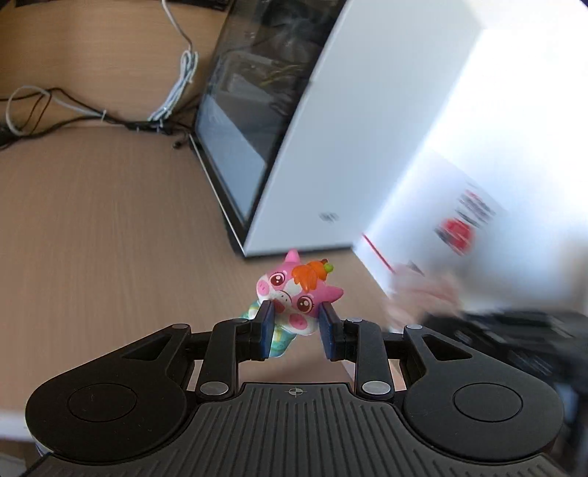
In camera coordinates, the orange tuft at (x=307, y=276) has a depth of 5.6 in.
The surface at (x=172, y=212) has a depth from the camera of 14.2 in.
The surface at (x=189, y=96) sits 19.2 in from the camera.
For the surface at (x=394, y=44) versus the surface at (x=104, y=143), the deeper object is the surface at (x=104, y=143).
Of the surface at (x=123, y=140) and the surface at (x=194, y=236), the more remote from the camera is the surface at (x=123, y=140).
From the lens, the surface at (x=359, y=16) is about 6.1 in away.
